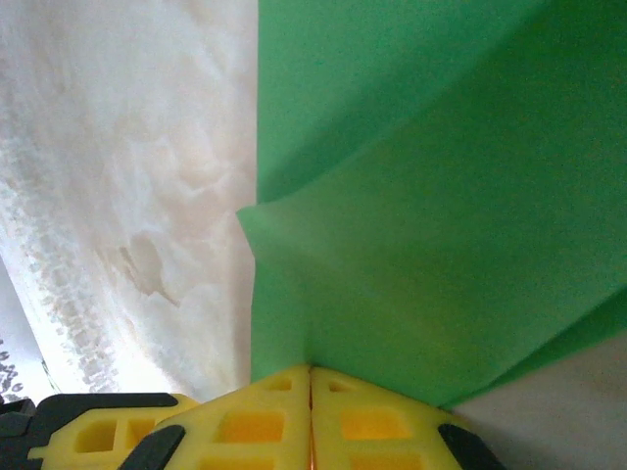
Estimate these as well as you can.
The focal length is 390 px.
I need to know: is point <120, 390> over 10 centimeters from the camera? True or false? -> True
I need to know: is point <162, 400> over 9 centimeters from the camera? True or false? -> True
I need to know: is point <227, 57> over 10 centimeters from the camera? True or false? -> False
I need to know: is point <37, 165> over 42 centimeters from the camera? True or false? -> False
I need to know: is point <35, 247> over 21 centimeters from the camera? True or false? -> True
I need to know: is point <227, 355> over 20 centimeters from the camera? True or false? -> False
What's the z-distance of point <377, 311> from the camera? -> 7.0 centimeters
